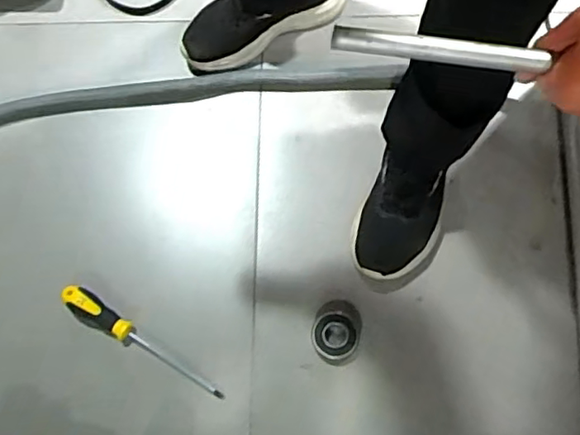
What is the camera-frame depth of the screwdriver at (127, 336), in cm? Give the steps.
Edge pixels: (71, 285), (219, 399)
Real size across the line of sight ≈ 23.9 cm
Size in pixels = √((219 - 71)² + (399 - 285)²) = 187 px
Focal length ≈ 600 px
Depth = focal length × real size / size in pixels = 600 × 23.9 / 187 = 76.7 cm
